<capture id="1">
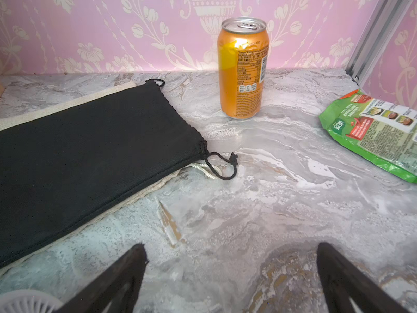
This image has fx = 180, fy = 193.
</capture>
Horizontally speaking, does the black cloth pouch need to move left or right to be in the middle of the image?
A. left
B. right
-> B
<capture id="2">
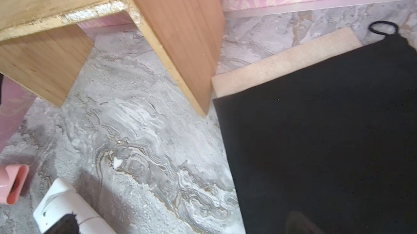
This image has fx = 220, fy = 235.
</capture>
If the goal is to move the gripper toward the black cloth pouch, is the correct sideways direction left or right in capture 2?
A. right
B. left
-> A
